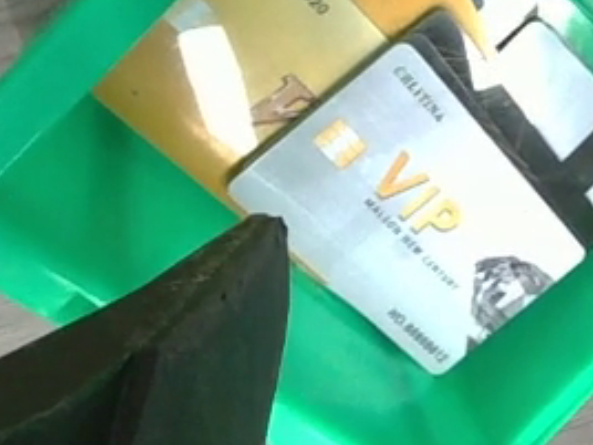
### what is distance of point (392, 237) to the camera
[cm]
24.0 cm

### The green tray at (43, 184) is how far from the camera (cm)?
17.9 cm

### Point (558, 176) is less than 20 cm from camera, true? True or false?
false

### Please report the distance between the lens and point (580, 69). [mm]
238 mm

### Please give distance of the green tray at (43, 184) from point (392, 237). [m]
0.092 m

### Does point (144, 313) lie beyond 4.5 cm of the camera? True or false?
true

